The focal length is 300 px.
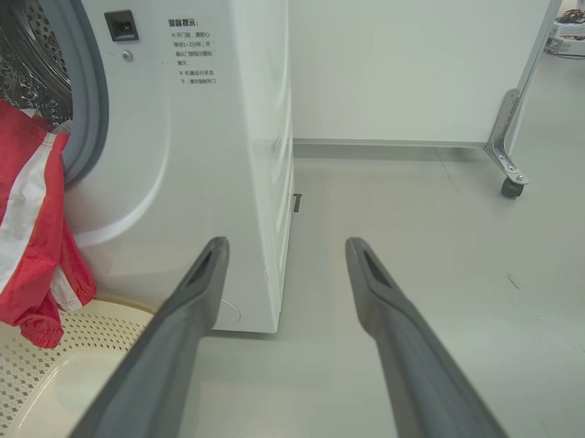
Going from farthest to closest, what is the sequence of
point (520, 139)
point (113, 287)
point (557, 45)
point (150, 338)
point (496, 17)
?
point (557, 45)
point (520, 139)
point (496, 17)
point (113, 287)
point (150, 338)

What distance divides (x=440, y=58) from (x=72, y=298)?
917 millimetres

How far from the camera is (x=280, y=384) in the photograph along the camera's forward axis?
1.448ft

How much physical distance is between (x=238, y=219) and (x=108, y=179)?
15.2cm

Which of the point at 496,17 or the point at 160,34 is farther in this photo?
the point at 496,17

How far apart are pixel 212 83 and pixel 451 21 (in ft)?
2.404

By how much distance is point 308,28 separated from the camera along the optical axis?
749 millimetres

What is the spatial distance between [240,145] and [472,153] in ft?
3.247

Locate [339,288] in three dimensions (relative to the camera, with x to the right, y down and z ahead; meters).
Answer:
(0.091, 0.139, 0.591)

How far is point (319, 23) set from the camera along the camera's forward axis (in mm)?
741

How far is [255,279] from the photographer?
0.394 metres

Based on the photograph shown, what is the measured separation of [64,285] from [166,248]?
139 mm

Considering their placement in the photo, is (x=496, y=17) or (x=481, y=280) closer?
(x=481, y=280)

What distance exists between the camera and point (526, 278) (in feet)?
1.957

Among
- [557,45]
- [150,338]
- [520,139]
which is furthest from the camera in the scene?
[557,45]

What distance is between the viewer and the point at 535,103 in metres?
1.369

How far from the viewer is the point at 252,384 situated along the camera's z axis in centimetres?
44.3

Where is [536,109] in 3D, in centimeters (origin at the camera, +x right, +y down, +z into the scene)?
(103.1, -46.4, 132.5)

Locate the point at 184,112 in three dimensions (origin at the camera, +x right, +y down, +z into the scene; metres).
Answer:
(-0.093, -0.092, 0.258)

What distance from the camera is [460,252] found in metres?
0.659

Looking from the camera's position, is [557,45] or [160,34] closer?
[160,34]

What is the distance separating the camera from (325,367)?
0.465 m

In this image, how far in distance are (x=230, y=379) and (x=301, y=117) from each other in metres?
0.706
